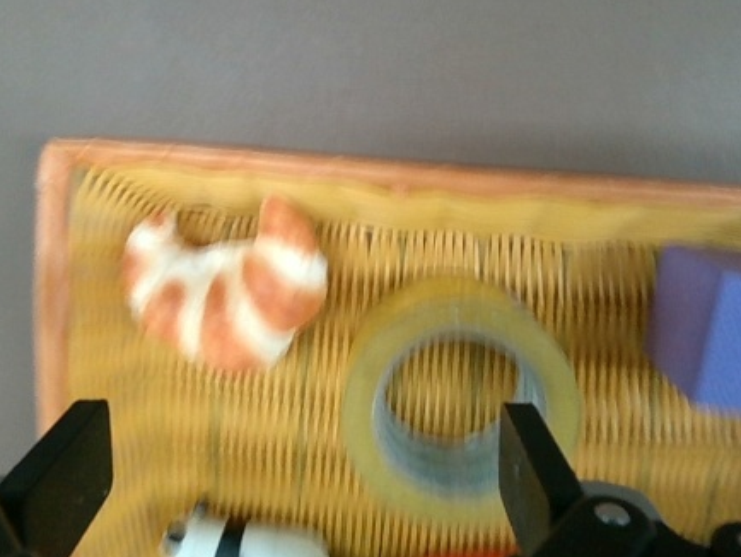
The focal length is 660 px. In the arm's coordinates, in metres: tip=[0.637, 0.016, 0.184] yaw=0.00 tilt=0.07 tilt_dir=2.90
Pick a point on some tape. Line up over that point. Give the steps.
Tape: at (434, 479)
Spot straight below the gripper: (352, 283)
Gap right in the image ≈ 0.041 m
Gap up in the image ≈ -0.094 m
Image right, in the arm's axes = (cos(yaw), sin(yaw)) = (cos(0.00), sin(0.00)) = (1.000, 0.000)
Image up, in the arm's axes = (-sin(yaw), cos(yaw)) = (0.000, 1.000)
Move = gap right × image right + gap up × image up = 0.041 × (1.000, 0.000) + (-0.094) × (0.000, 1.000) = (0.041, -0.094) m
Goal = tip + move = (0.637, 0.016) + (0.041, -0.094) = (0.678, -0.078) m
Length of the move = √(0.041² + (-0.094)²) = 0.103 m
Lined up to begin with (within 0.02 m)? 0.103 ≥ 0.02, so no
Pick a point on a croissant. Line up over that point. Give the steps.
Croissant: at (229, 303)
Spot straight below the gripper: (352, 283)
Gap right in the image ≈ -0.055 m
Gap up in the image ≈ 0.000 m
Image right, in the arm's axes = (cos(yaw), sin(yaw)) = (cos(0.00), sin(0.00)) = (1.000, 0.000)
Image up, in the arm's axes = (-sin(yaw), cos(yaw)) = (0.000, 1.000)
Move = gap right × image right + gap up × image up = -0.055 × (1.000, 0.000) + 0.000 × (0.000, 1.000) = (-0.055, 0.000) m
Goal = tip + move = (0.637, 0.016) + (-0.055, 0.000) = (0.582, 0.016) m
Length of the move = √((-0.055)² + 0.000²) = 0.055 m
Lined up to begin with (within 0.02 m)? 0.055 ≥ 0.02, so no
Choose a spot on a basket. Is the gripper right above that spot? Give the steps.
Basket: at (571, 243)
Spot straight below the gripper: (352, 283)
Gap right in the image ≈ 0.113 m
Gap up in the image ≈ 0.021 m
Image right, in the arm's axes = (cos(yaw), sin(yaw)) = (cos(0.00), sin(0.00)) = (1.000, 0.000)
Image up, in the arm's axes = (-sin(yaw), cos(yaw)) = (0.000, 1.000)
Move = gap right × image right + gap up × image up = 0.113 × (1.000, 0.000) + 0.021 × (0.000, 1.000) = (0.113, 0.021) m
Goal = tip + move = (0.637, 0.016) + (0.113, 0.021) = (0.750, 0.037) m
Length of the move = √(0.113² + 0.021²) = 0.115 m
Lined up (within 0.02 m)? 0.115 ≥ 0.02, so no
